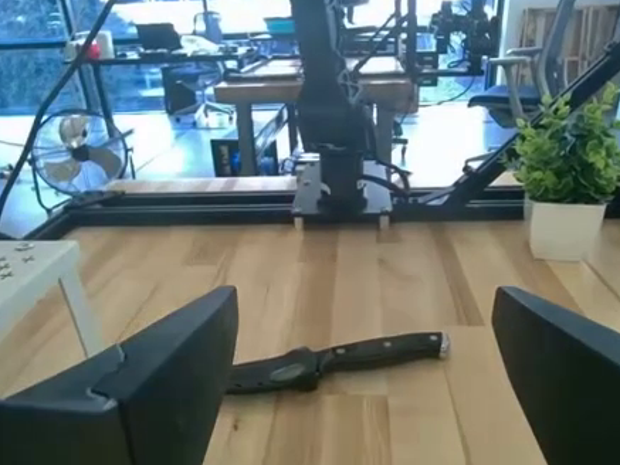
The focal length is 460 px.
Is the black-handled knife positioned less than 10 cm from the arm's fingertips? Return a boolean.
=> false
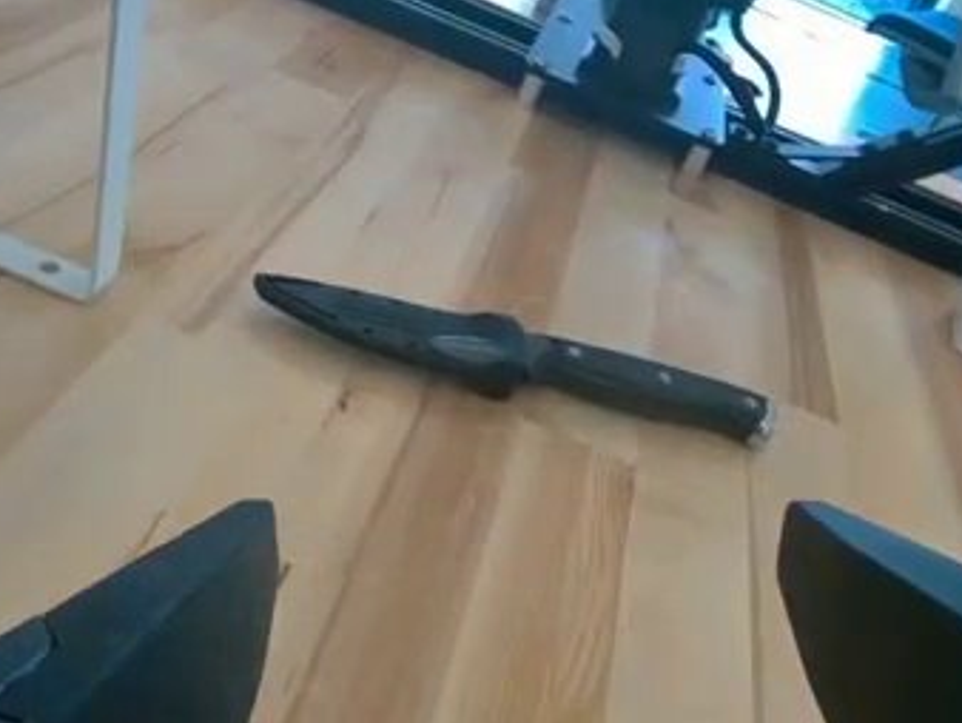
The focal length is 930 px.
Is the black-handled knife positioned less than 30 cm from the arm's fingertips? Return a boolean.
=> true
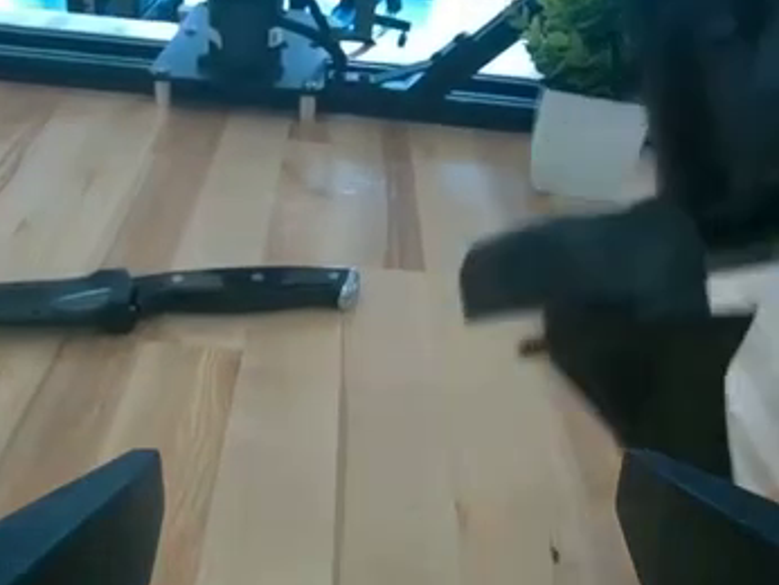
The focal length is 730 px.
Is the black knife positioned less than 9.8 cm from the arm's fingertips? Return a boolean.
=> false
